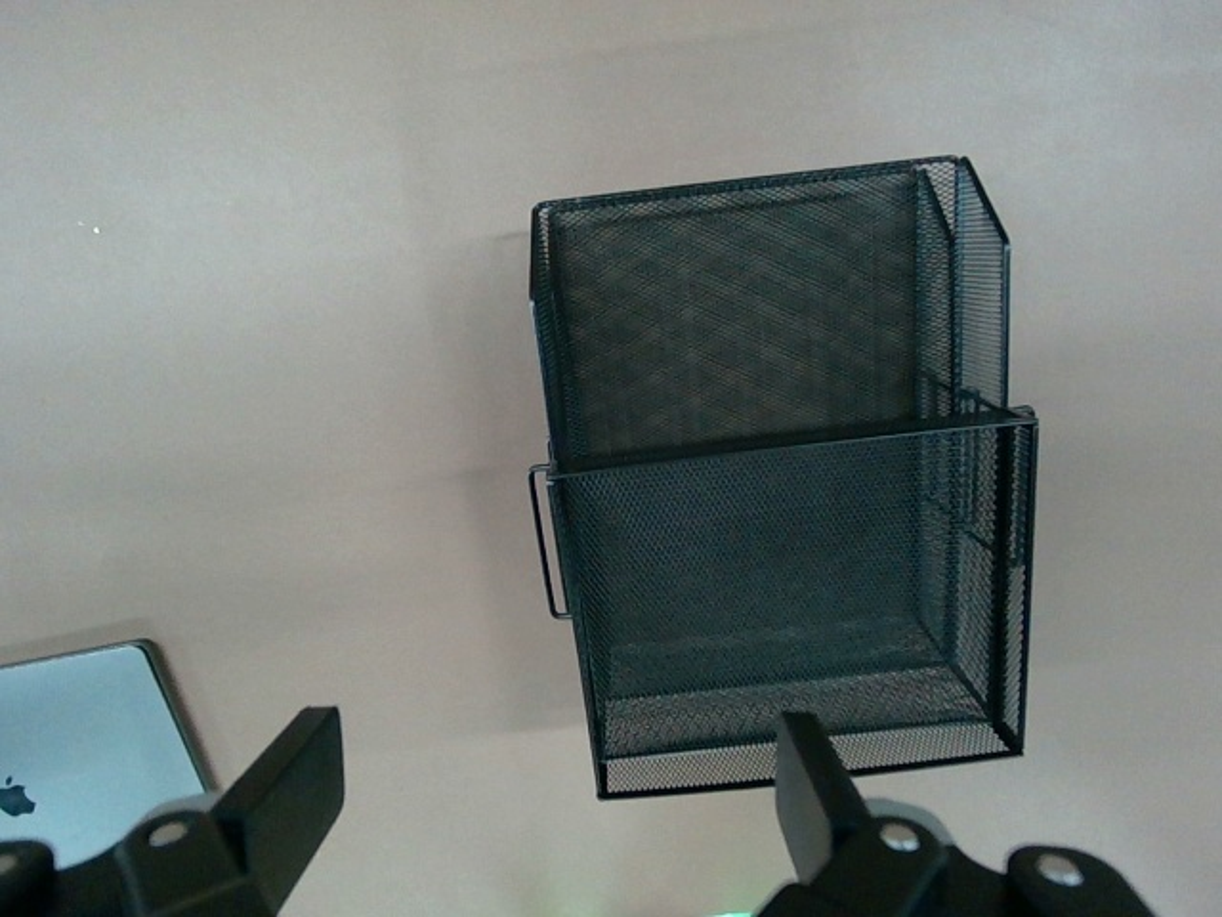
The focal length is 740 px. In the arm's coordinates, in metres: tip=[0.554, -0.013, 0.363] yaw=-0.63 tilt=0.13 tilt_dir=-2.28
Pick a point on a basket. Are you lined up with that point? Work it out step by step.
Basket: pixel (860, 319)
Going straight down, the gripper lands at: (595, 469)
Gap right in the image ≈ 0.176 m
Gap up in the image ≈ 0.070 m
Image right, in the arm's axes = (cos(yaw), sin(yaw)) = (cos(-0.63), sin(-0.63)) = (0.808, -0.589)
Image up, in the arm's axes = (-sin(yaw), cos(yaw)) = (0.589, 0.808)
Move = gap right × image right + gap up × image up = 0.176 × (0.808, -0.589) + 0.070 × (0.589, 0.808) = (0.183, -0.047) m
Target = tip + move = (0.554, -0.013) + (0.183, -0.047) = (0.737, -0.060) m
Distance to move = √(0.183² + (-0.047)²) = 0.189 m
Lined up (within 0.02 m)? 0.189 ≥ 0.02, so no
